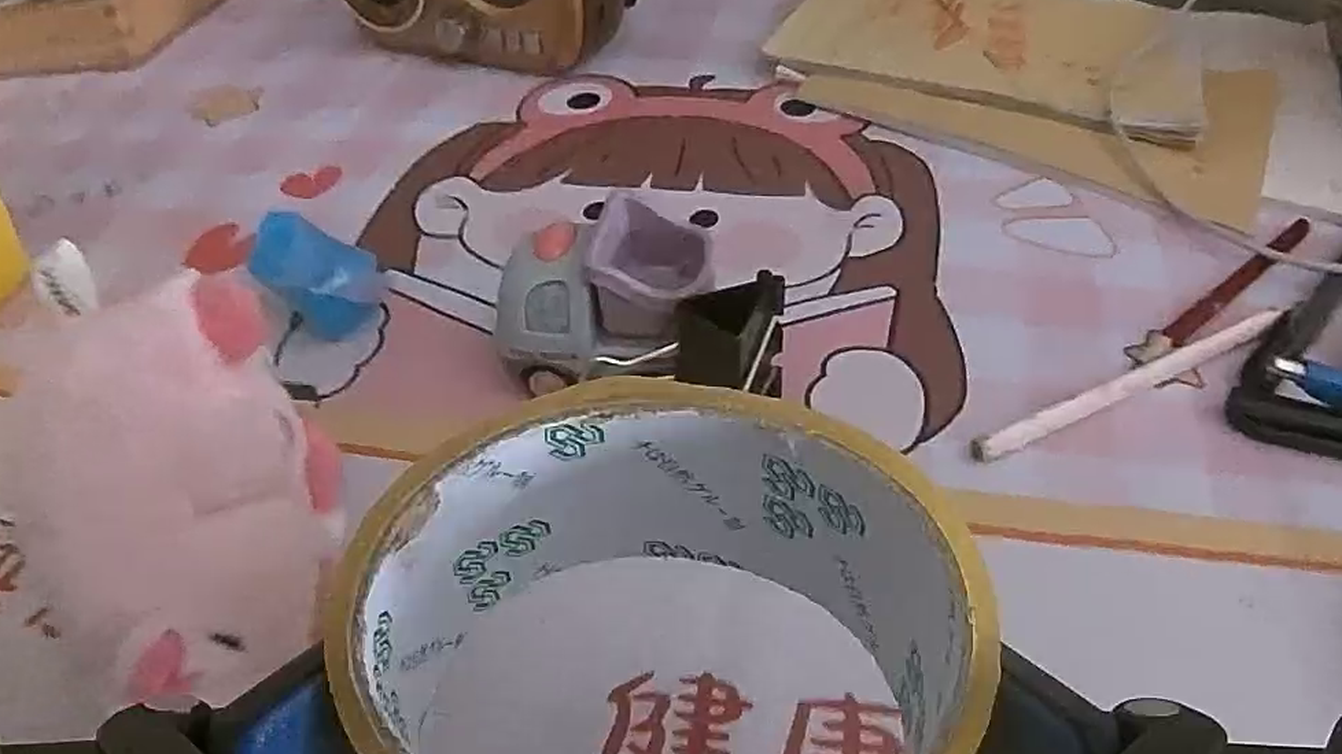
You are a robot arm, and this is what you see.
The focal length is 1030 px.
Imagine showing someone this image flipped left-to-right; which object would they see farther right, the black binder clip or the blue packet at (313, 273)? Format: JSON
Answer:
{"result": "the blue packet"}
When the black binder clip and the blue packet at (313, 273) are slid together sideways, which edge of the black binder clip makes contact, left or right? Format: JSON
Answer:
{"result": "left"}
